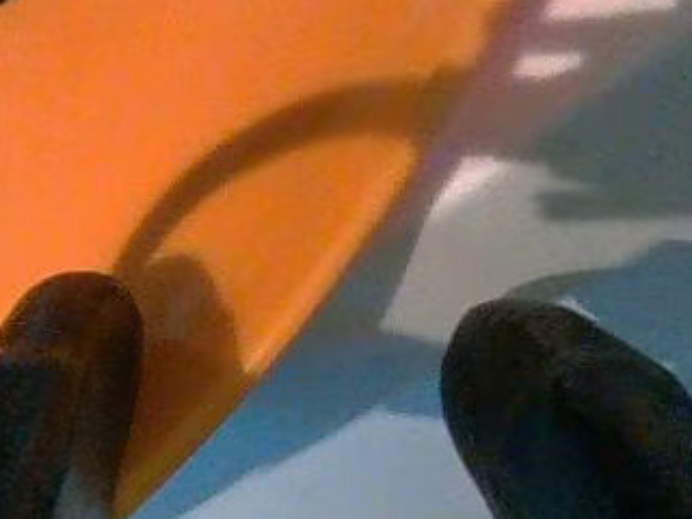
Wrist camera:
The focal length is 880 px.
Q: Say whether point (x=154, y=150) is located less than 54 mm from the camera that shot this. Answer yes or no.
A: no
Q: Point (x=132, y=414) — depth, in mm? Roughly is fine.
A: 95 mm
Q: How far away from the viewer does point (x=167, y=338) sit, in mm? Roughly is fine.
A: 100 mm
Q: Tell me the distance between the camera and point (x=530, y=388). Give it in mm. Roughly is fine.
A: 83 mm
Q: depth of point (x=299, y=150)
Give it in mm. Roughly is fine.
A: 98 mm
